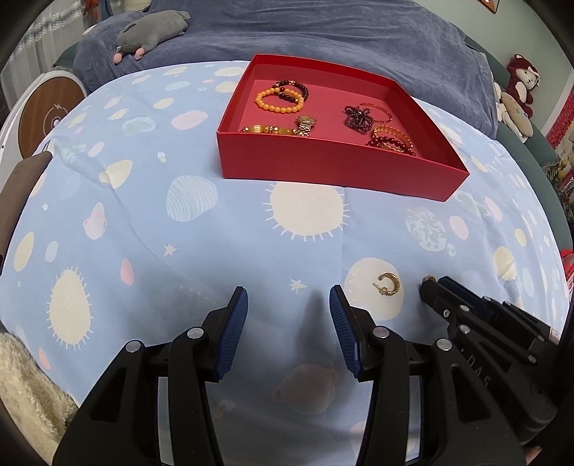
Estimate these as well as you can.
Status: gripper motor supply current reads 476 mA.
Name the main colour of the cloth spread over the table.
The tablecloth is mainly light blue.
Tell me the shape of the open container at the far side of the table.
The open container is rectangular.
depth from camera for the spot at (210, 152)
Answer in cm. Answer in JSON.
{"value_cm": 19.8}
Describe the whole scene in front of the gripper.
A table with a patterned cloth holds an open box of bracelets and other jewellery, and a small ring-like item lies on the cloth nearer the gripper. Black gripper fingers reach in from the bottom and right. Behind the table is a seat draped in fabric, with soft toys on it.
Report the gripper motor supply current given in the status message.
The gripper motor supply current is 476 mA.
